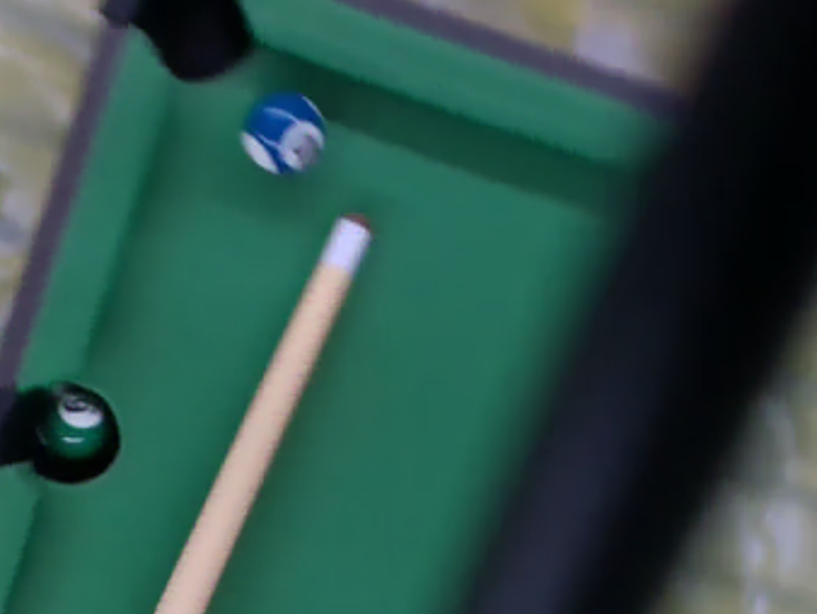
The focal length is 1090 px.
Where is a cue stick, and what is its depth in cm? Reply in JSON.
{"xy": [238, 482], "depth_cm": 36.1}
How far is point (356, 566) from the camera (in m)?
0.38
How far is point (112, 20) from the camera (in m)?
0.35
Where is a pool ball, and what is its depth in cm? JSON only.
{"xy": [286, 129], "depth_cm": 34.5}
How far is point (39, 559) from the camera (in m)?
0.39
